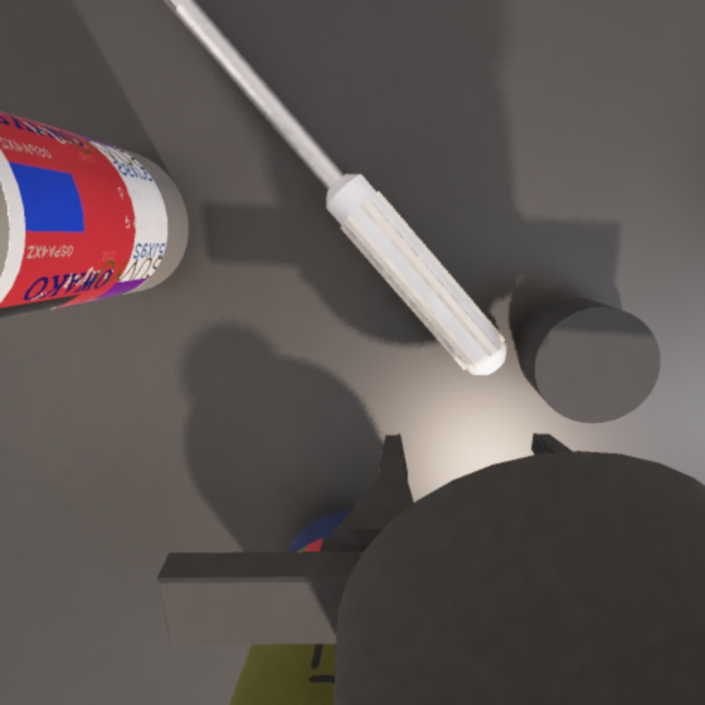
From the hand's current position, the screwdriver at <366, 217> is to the left.
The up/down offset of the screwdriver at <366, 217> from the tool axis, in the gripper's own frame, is 49 mm up.
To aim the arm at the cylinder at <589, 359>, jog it 39 mm right and 12 mm up.
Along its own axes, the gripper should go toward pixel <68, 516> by 138 mm left and 65 mm down.
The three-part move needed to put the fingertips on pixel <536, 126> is 27 mm right, 73 mm up and 55 mm forward.
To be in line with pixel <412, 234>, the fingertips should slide 10 mm left.
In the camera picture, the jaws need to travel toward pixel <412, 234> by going up.
